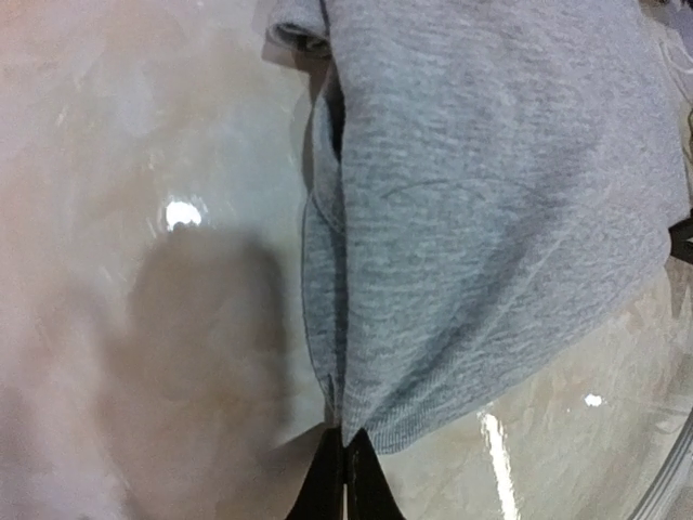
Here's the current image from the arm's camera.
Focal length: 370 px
the point at column 196, row 495 depth (from camera): 8 centimeters
the point at column 393, row 83 depth (from camera): 10 centimeters
the point at column 113, row 358 depth (from camera): 8 centimeters
the point at column 453, row 38 depth (from camera): 11 centimeters
